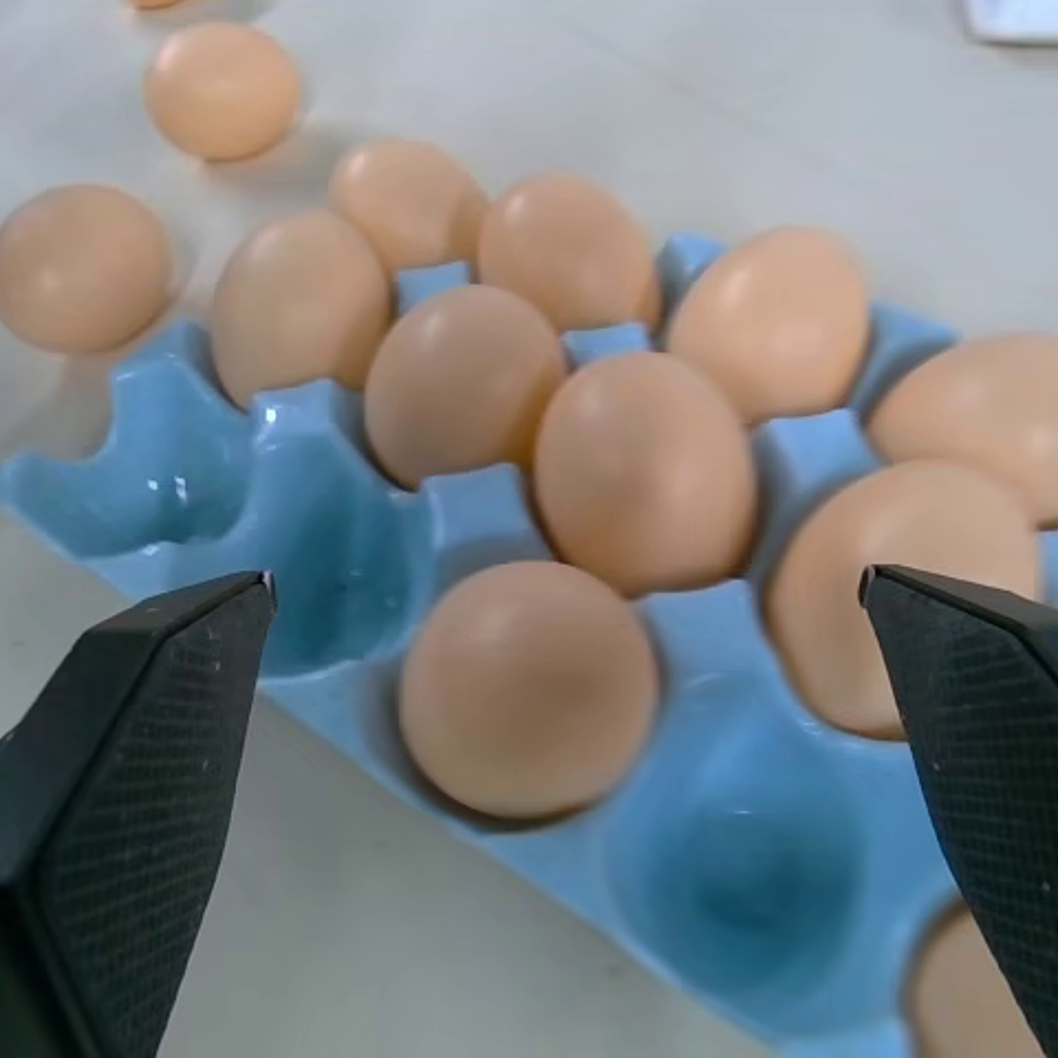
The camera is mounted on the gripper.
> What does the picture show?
A gripper's two dark jaws are over a glossy blue tray partly filled with brown eggs, with a few more eggs lying on the pale surface behind it.
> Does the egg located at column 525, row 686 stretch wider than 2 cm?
Yes.
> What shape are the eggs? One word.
Oval
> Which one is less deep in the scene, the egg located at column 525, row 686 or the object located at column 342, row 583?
egg
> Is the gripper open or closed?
It is open.
